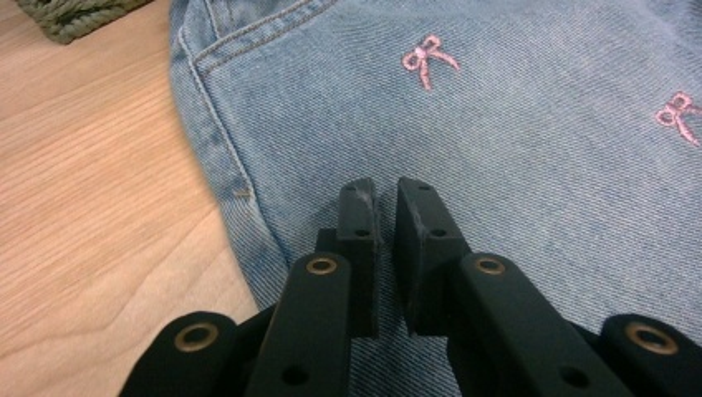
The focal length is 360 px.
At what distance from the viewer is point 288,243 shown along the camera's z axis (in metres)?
0.100

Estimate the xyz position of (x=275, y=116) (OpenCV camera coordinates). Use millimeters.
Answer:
(-25, -28, 121)

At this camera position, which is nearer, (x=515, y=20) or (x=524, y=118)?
(x=524, y=118)

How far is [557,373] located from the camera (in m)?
0.048

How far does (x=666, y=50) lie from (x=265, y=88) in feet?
0.505

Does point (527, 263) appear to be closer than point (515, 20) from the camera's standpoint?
Yes

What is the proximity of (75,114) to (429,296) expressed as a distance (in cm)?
15.4

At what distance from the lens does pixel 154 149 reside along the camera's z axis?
135 millimetres

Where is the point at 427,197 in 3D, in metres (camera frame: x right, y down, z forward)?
(0.019, 0.000, 0.091)

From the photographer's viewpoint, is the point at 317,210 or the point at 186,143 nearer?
the point at 317,210

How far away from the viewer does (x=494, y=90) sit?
0.128 meters

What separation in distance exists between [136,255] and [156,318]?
0.075ft

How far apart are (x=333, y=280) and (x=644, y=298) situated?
8.8 cm

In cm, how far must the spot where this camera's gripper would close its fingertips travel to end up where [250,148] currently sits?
4.8

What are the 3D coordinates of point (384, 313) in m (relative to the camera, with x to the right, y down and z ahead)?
(0.009, 0.030, 0.093)

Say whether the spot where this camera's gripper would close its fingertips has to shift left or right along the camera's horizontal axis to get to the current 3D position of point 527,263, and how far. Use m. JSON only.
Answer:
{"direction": "right", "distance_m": 0.039}

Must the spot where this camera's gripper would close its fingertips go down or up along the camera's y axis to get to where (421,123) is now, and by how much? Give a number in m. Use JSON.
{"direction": "up", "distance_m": 0.033}

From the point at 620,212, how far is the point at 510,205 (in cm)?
3.2

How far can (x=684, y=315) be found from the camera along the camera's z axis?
0.308ft

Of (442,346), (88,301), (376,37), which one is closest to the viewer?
(442,346)

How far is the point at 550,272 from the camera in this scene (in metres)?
0.098

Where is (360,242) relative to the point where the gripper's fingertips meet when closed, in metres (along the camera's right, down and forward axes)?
(-0.008, 0.002, -0.038)

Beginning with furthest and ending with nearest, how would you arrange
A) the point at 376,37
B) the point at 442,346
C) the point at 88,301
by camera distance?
1. the point at 376,37
2. the point at 88,301
3. the point at 442,346

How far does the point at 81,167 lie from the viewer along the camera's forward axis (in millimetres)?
133

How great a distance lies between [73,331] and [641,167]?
182mm

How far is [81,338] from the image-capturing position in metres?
0.107

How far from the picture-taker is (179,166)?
131 mm
